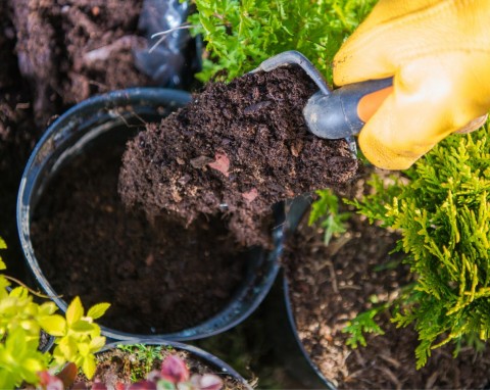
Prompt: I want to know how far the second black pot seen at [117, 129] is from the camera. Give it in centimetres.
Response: Approx. 62 centimeters

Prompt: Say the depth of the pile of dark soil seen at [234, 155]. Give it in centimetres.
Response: Approx. 52 centimeters

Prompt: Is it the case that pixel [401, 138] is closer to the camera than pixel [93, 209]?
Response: Yes

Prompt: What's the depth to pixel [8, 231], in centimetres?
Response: Approx. 65 centimeters

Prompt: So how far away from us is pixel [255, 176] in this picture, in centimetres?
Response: Approx. 53 centimeters

